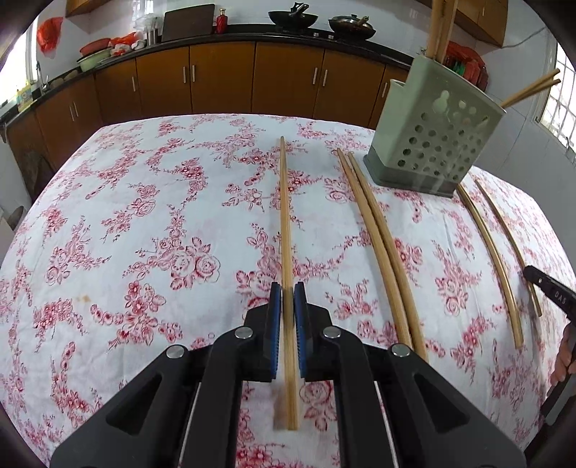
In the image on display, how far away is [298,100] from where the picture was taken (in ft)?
3.808

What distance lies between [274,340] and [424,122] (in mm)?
209

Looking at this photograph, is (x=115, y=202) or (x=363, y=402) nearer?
(x=363, y=402)

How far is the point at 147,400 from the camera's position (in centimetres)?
4.1

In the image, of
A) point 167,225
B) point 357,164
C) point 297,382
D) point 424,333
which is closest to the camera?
point 297,382

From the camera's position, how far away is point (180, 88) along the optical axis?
3.328 ft

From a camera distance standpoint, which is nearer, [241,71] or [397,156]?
[397,156]

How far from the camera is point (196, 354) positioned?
0.064 metres

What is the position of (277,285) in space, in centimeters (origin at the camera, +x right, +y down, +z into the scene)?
(-0.5, 2.7, 11.5)

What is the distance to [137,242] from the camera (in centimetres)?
13.8

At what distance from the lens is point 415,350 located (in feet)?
0.362

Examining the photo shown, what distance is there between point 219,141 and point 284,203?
0.125 m

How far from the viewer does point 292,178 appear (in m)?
0.204

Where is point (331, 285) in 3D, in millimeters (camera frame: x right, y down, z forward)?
(28, 33, 139)

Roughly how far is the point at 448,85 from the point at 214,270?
238mm

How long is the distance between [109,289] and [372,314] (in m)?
0.176

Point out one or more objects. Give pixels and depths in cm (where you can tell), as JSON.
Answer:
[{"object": "green perforated utensil holder", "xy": [437, 122], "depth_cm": 15.3}, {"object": "black bar", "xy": [550, 295]}, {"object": "yellow pack", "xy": [24, 99]}]

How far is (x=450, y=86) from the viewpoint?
119 mm
